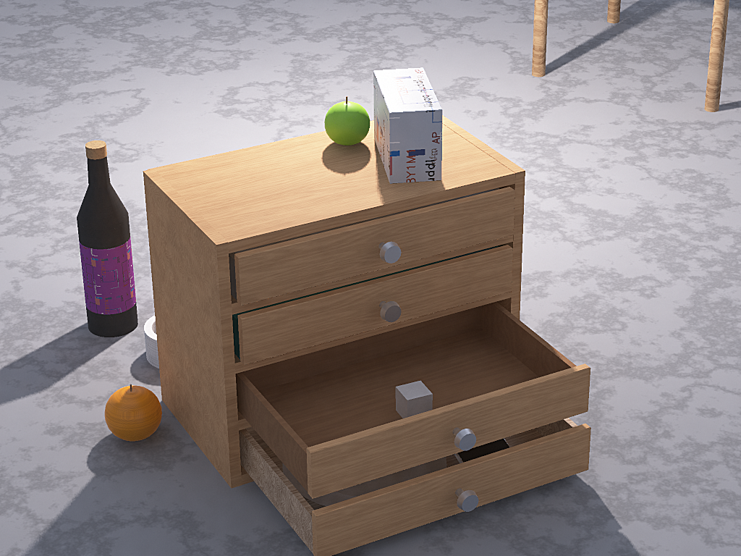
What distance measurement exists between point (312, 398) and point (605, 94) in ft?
4.63

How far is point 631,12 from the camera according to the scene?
3769 mm

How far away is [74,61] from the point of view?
3527 millimetres

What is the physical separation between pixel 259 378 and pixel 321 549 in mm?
274

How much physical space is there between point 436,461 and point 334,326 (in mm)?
224

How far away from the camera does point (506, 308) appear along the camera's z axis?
2259 mm

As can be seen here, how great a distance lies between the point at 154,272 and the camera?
2.23 meters

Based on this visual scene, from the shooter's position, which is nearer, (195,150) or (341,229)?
(341,229)

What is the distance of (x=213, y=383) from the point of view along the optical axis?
6.921 ft

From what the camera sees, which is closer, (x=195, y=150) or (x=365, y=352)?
(x=365, y=352)

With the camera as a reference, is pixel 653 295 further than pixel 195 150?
No

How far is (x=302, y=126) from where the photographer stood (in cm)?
320.4

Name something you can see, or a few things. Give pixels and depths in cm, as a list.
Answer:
- block (413, 399): 207.6 cm
- bottle (106, 252): 242.5 cm

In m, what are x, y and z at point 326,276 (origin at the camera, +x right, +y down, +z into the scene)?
(-0.055, -0.001, 2.061)

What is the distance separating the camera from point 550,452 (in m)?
2.10

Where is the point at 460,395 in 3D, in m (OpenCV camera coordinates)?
(0.117, 0.153, 2.147)

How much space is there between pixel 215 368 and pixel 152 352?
0.34m

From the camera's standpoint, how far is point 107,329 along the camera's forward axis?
248.7 centimetres
